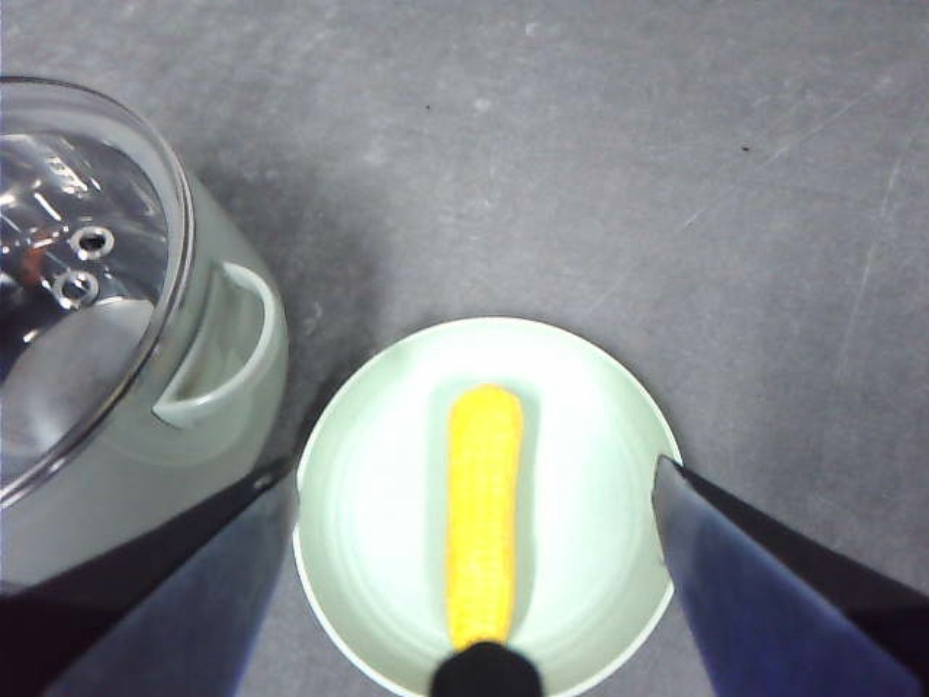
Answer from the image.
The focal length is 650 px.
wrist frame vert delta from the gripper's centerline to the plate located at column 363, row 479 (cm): 12.7 down
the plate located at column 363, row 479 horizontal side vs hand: left
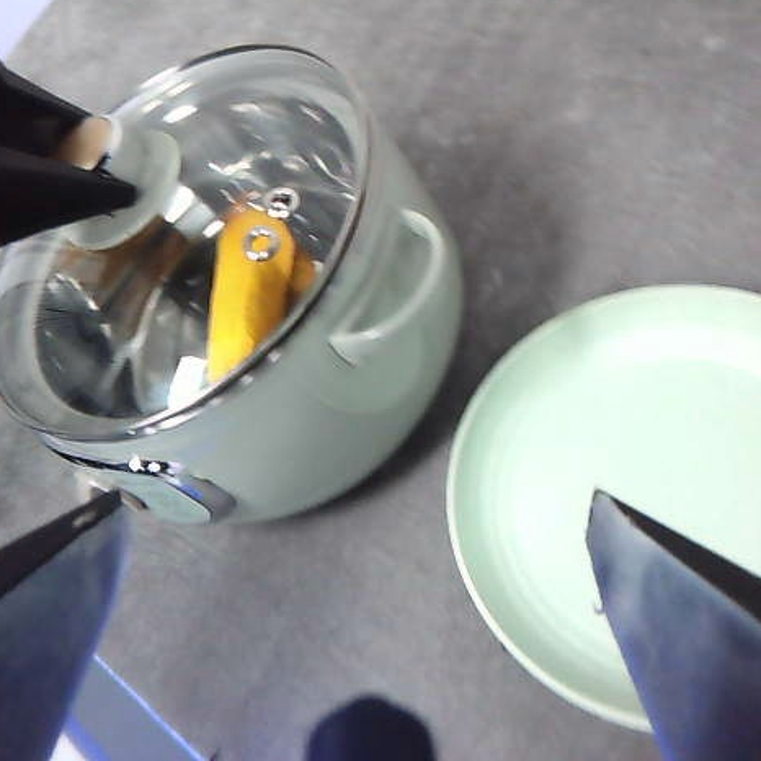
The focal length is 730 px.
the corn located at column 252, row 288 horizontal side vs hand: left
